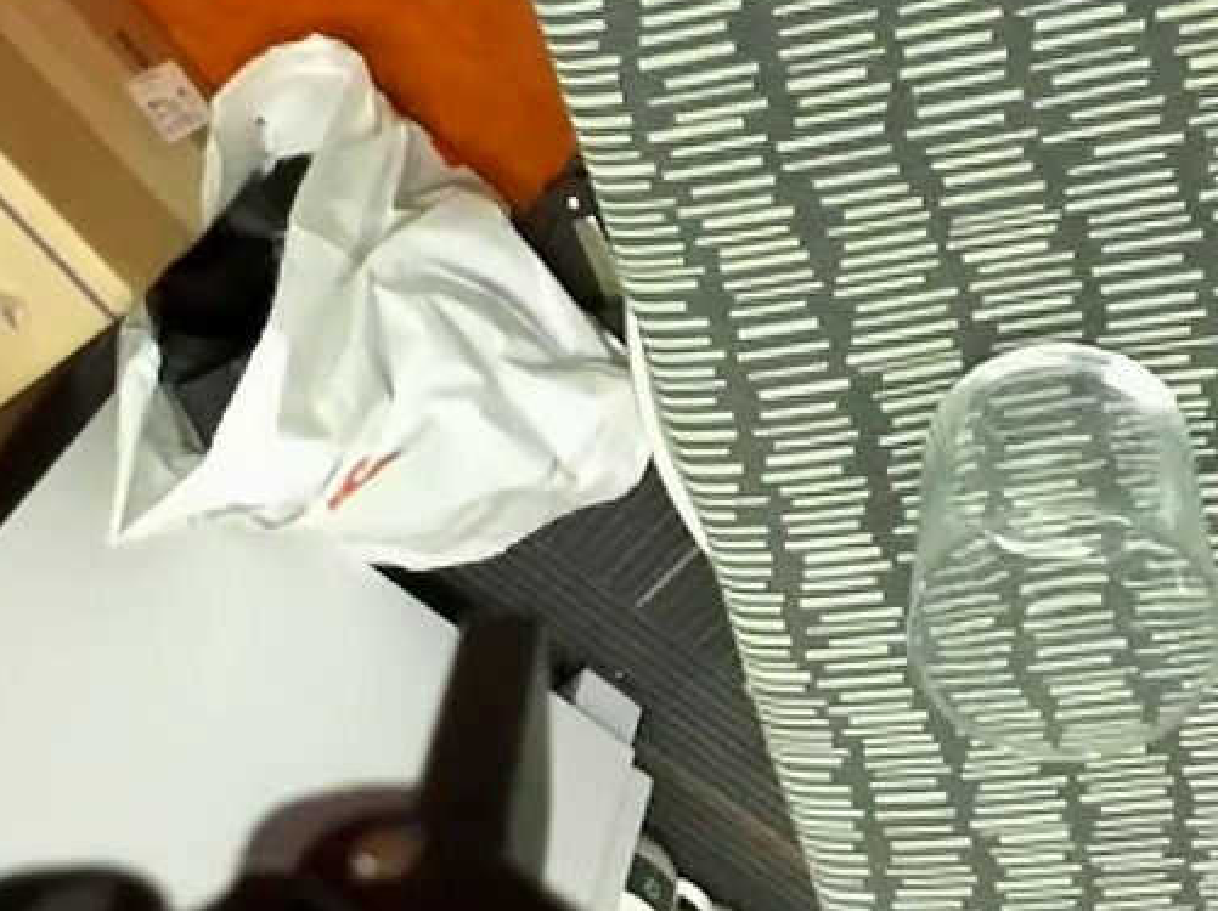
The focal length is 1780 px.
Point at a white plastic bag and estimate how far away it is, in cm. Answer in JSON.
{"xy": [431, 426], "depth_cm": 104.0}
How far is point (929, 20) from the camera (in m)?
0.462
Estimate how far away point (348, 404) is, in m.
0.993
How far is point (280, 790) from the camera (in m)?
1.080
